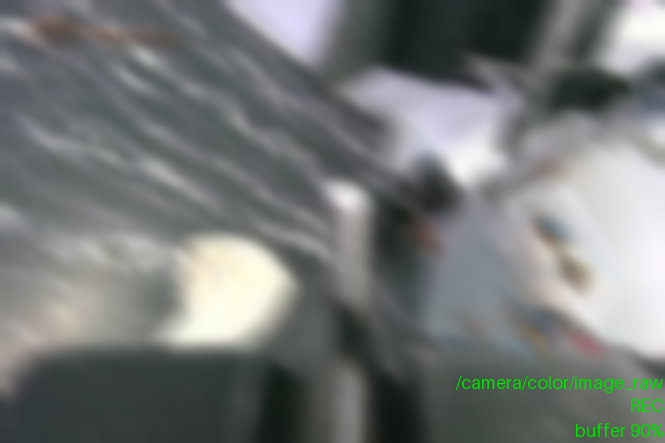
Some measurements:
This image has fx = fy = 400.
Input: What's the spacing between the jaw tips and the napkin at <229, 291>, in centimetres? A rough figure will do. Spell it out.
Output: Thirty-two centimetres
